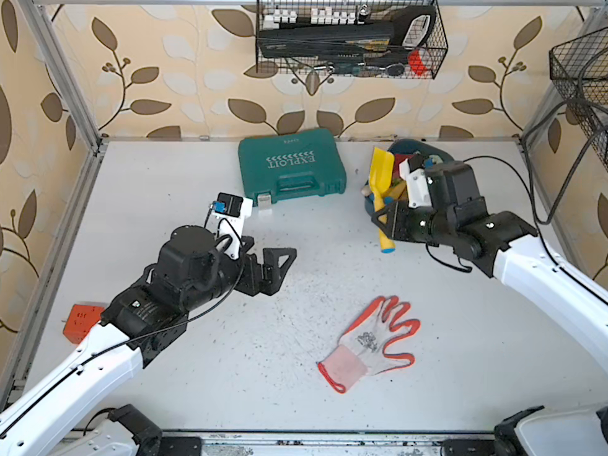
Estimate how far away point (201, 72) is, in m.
1.101
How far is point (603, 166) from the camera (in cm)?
77.0
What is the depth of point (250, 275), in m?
0.650
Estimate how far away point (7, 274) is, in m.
0.909
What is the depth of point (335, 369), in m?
0.849
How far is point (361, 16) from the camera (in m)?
0.837
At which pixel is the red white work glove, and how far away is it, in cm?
(360, 349), 86.6 cm
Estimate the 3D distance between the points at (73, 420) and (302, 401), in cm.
45.8
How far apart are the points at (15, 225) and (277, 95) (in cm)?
65.6
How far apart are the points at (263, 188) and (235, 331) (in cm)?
32.9
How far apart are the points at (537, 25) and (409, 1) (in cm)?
31.1
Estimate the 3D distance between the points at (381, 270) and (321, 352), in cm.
22.6
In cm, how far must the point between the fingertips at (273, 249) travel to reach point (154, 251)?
24.2
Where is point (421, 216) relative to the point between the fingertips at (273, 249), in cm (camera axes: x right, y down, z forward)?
23.3, -5.7, -3.8
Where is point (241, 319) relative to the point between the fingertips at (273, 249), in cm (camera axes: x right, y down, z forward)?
-6.7, 16.5, 16.7
